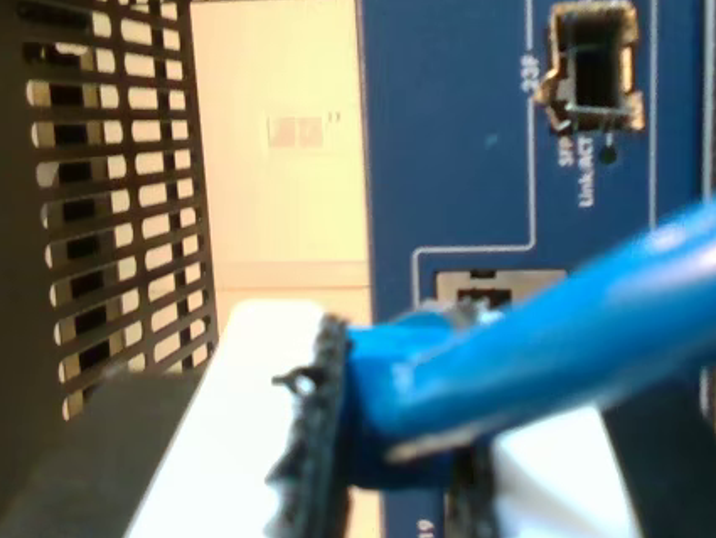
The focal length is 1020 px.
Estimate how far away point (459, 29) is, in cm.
13.0
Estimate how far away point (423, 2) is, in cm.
13.0
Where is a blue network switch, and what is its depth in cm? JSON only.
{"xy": [489, 182], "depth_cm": 13.4}
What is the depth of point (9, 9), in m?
0.34
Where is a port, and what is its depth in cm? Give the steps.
Position in the image: (587, 93)
Opposite edges: (582, 2), (592, 130)
Size in pixels = √((592 - 582)² + (130 - 2)²) = 128 px
Real size ≈ 1.6 cm
Distance from the camera = focal length × real size / size in pixels = 1020 × 1.6 / 128 = 12.8 cm
